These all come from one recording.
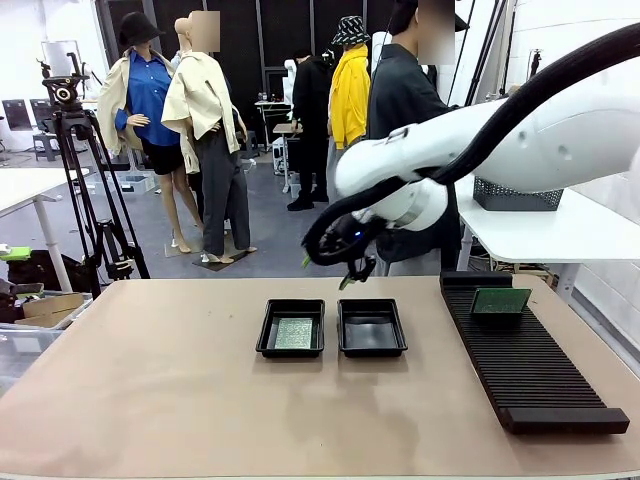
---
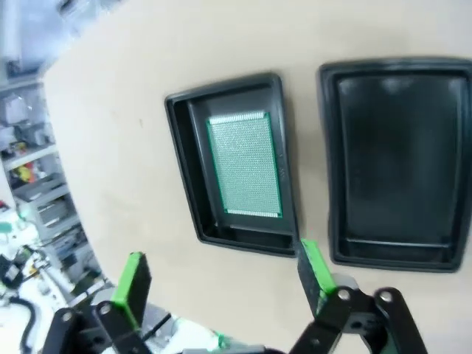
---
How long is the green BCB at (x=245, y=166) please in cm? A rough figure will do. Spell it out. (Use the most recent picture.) Twelve centimetres.
